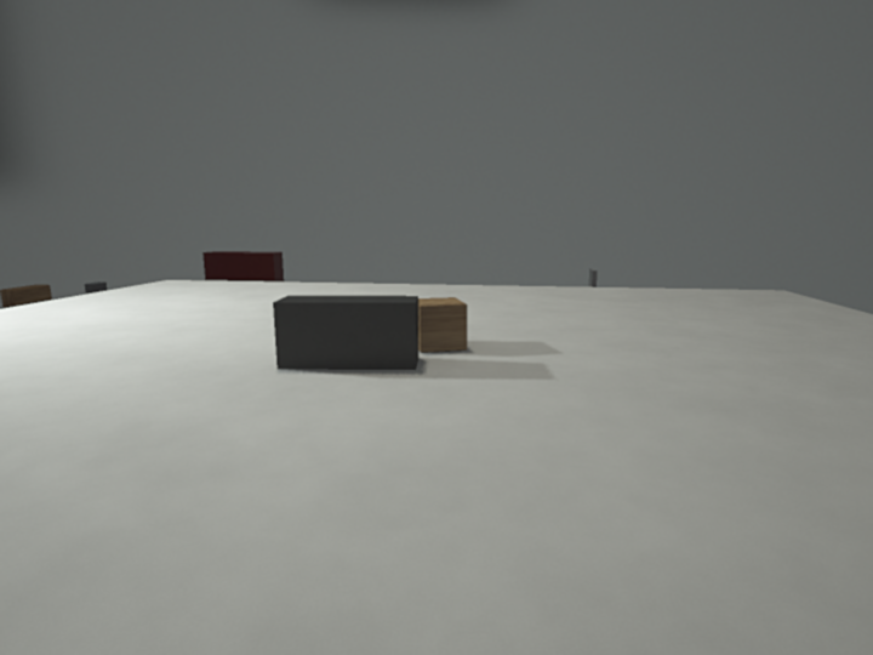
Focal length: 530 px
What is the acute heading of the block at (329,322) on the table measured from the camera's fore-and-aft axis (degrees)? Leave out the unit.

88

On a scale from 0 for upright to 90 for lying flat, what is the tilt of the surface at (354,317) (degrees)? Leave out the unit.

0

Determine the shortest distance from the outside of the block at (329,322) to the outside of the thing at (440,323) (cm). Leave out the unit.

1.4

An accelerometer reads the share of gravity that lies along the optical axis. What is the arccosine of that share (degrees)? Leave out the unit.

78

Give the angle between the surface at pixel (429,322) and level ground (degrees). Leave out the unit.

90

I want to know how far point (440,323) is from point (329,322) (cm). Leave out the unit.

10.2

